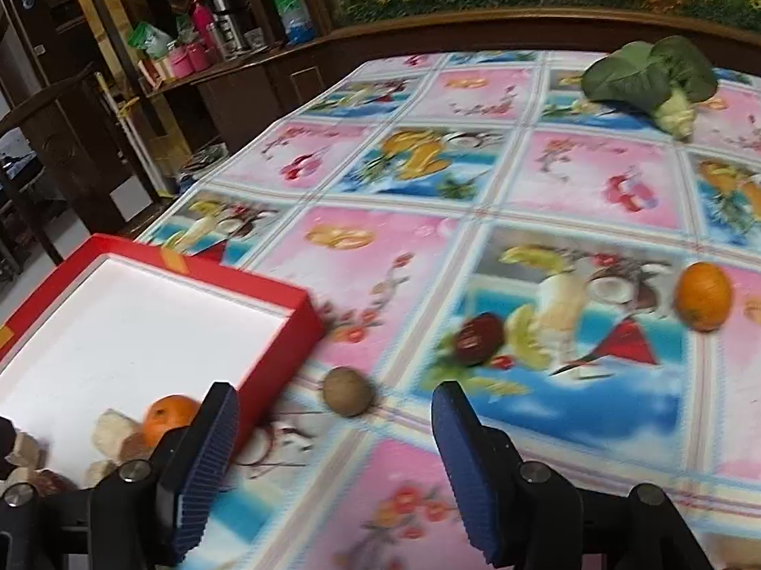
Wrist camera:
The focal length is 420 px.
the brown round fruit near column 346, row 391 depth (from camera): 17.1 centimeters
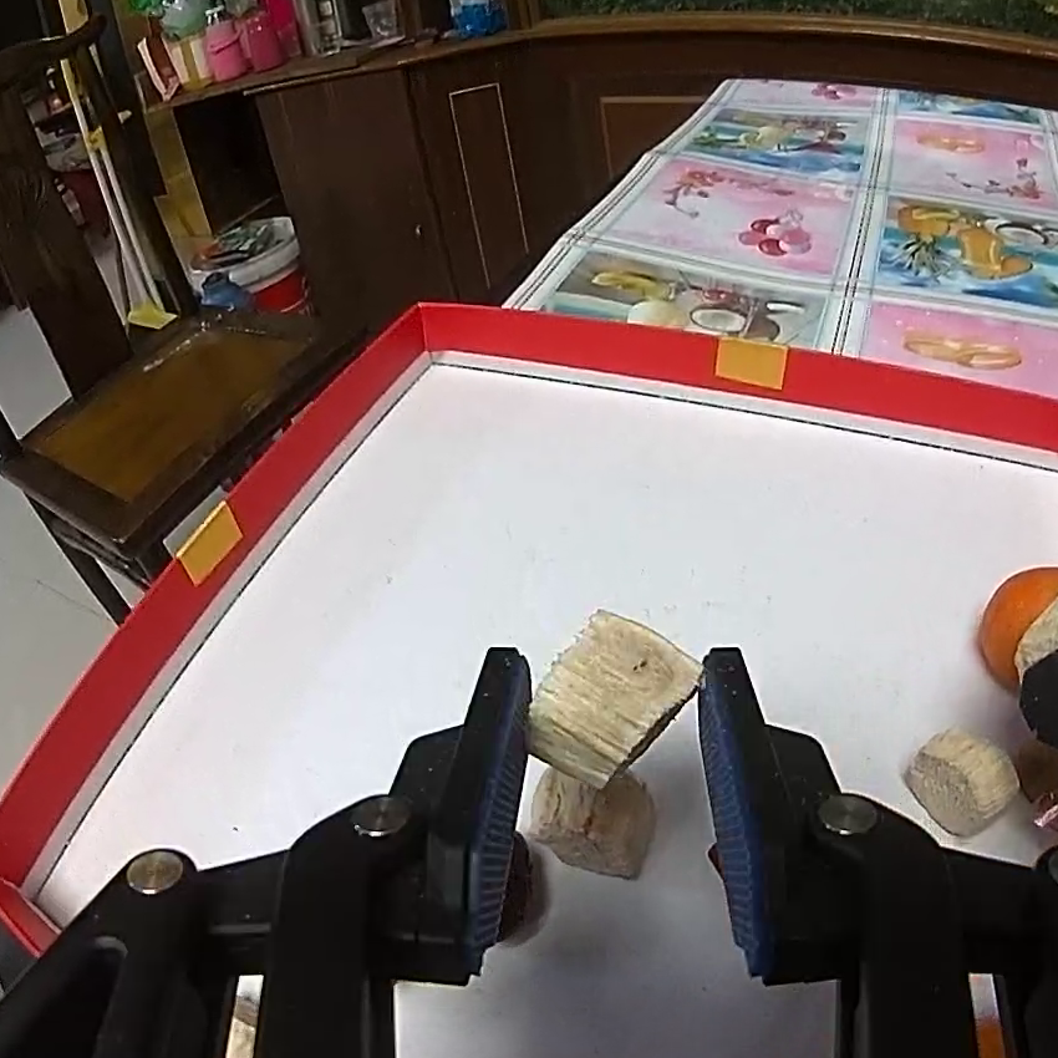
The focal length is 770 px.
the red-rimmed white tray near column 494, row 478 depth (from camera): 25.5 centimeters
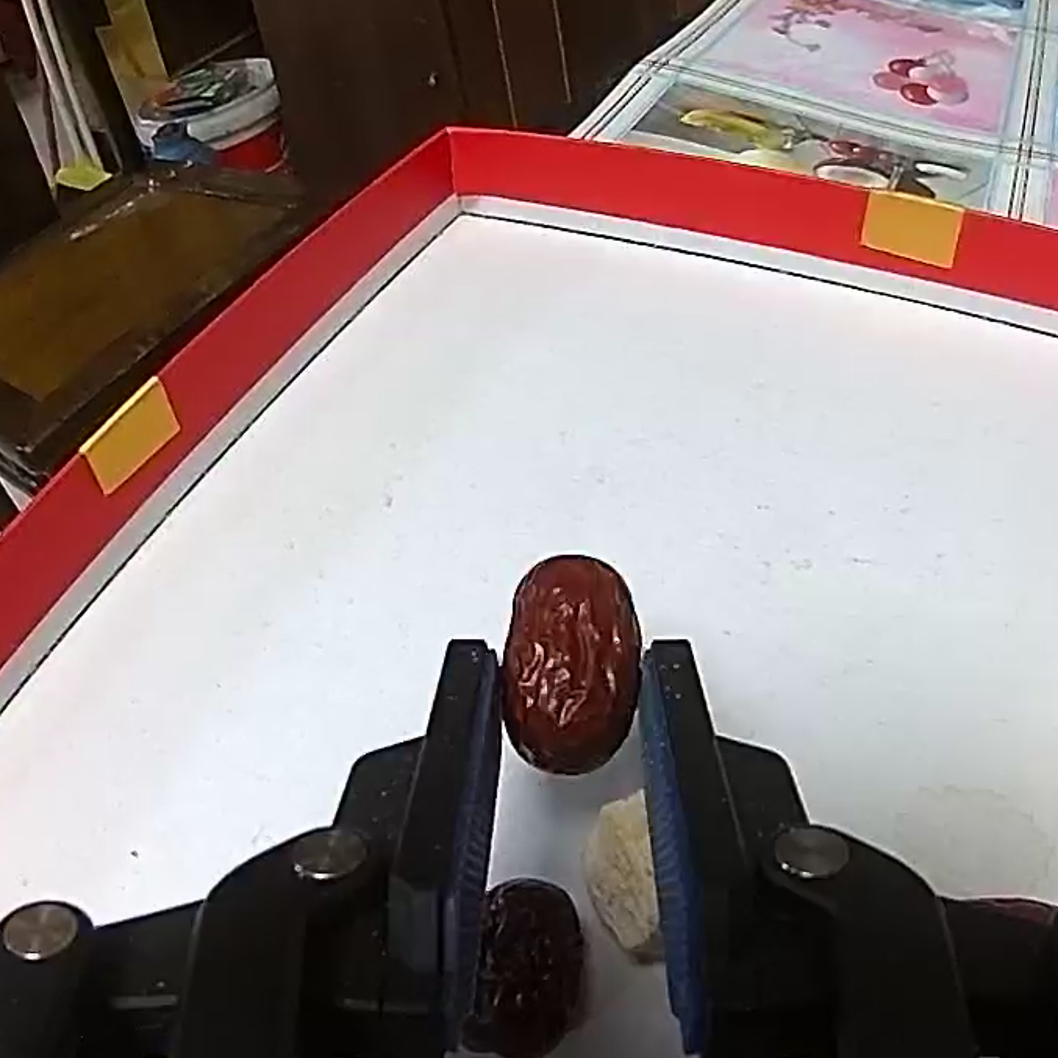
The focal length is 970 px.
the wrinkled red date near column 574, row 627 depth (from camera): 11.7 centimeters
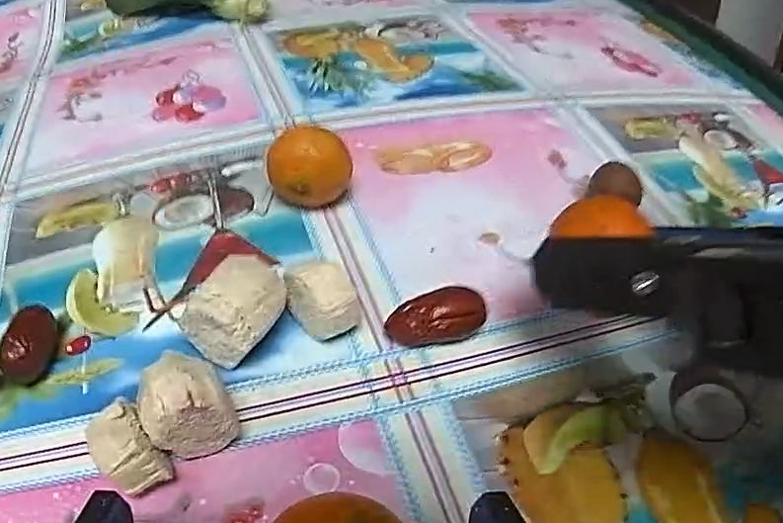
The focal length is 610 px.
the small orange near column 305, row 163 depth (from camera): 21.4 centimeters
